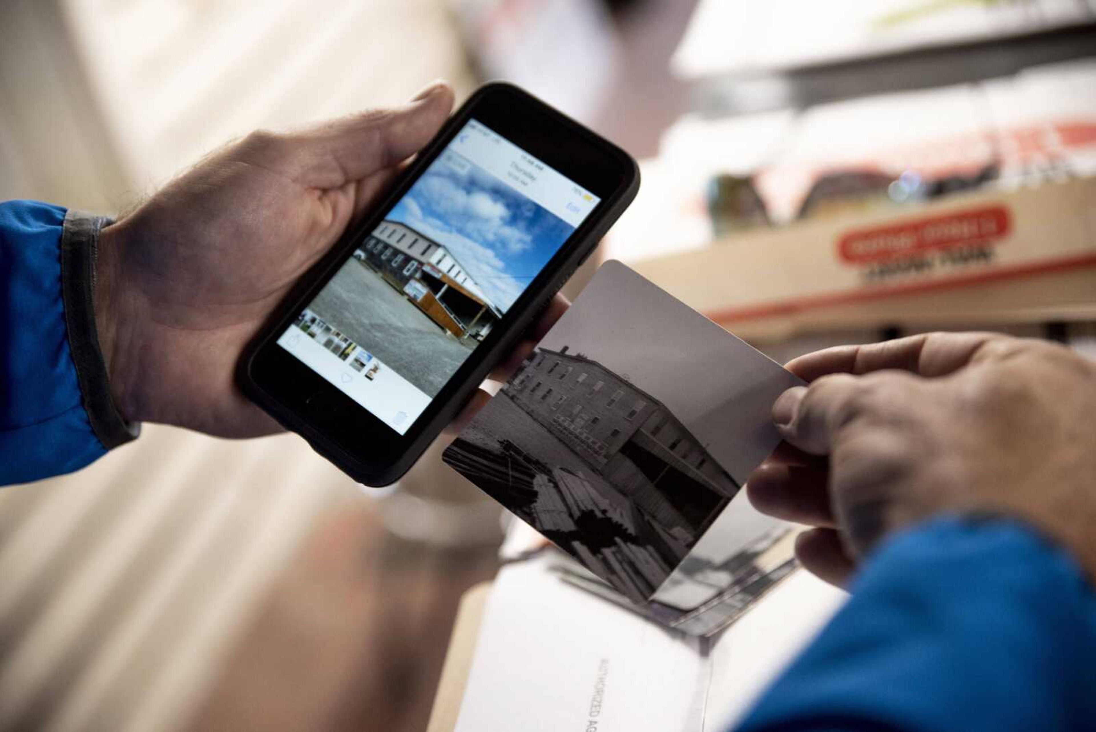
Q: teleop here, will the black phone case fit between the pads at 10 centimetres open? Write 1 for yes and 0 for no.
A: 1
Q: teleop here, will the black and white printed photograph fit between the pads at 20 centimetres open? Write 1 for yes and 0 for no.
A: 1
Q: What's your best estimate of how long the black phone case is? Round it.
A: 16 centimetres
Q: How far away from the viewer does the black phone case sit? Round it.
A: 40 centimetres
